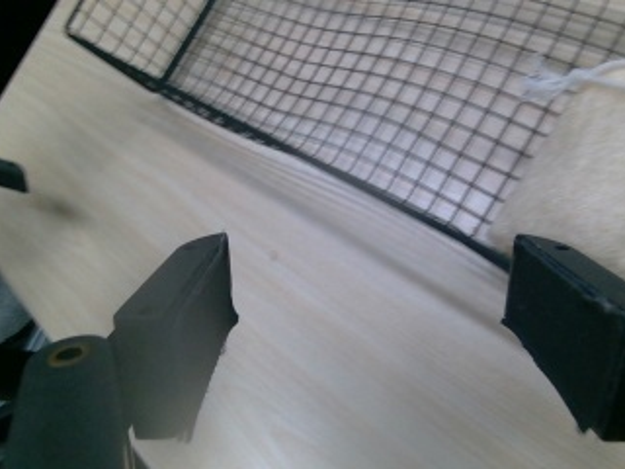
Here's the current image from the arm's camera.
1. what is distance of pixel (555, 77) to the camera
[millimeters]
~208 millimeters
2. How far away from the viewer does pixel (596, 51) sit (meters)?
~0.201 meters
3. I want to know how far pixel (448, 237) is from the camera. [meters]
~0.214 meters
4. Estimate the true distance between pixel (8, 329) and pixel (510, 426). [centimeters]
~147.7 centimeters
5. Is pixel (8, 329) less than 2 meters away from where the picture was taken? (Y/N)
Y
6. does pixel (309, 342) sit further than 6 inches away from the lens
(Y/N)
Y
